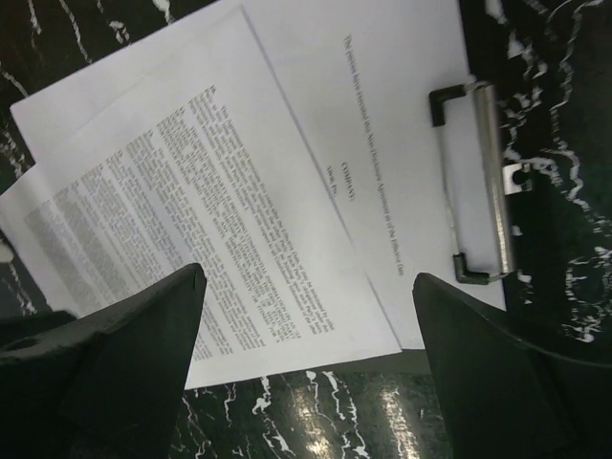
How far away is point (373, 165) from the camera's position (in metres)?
0.193

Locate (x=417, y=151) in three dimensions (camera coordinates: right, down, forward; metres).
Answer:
(0.053, -0.040, 0.183)

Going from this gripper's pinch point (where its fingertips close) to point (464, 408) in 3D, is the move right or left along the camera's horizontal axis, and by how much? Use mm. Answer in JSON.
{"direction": "right", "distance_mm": 44}

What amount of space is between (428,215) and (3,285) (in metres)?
0.395

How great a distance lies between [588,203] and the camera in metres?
0.165

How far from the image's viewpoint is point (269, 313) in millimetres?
250

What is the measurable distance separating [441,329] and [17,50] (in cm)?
31.3

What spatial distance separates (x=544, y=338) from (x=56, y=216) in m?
0.329

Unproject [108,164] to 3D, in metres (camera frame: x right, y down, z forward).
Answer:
(-0.138, -0.047, 0.255)

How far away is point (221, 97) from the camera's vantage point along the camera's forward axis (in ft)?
0.685

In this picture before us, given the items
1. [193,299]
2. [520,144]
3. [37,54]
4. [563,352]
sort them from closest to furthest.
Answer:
[563,352] → [193,299] → [520,144] → [37,54]

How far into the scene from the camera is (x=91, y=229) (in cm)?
28.2

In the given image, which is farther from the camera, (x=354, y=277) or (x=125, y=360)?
(x=354, y=277)

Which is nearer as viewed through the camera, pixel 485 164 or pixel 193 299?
pixel 193 299

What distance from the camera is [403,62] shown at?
172 millimetres

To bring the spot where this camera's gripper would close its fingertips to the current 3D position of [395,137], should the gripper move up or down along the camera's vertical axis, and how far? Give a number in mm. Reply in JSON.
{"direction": "up", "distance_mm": 67}

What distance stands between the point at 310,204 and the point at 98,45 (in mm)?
163

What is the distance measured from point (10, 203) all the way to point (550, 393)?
38.1 cm

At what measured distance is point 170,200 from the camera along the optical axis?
24.6 cm

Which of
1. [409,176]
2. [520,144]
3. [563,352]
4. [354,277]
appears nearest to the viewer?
[563,352]

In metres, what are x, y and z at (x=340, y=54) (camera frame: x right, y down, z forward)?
(0.015, -0.087, 0.180)

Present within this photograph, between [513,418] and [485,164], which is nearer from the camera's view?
[513,418]

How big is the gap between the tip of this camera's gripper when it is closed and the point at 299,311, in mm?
96

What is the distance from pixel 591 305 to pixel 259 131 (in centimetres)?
19.0

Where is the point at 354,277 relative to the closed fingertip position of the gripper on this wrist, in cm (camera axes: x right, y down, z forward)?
(2.8, 0.6, 6.9)

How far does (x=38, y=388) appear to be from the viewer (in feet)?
0.198

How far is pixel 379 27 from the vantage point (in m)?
0.170
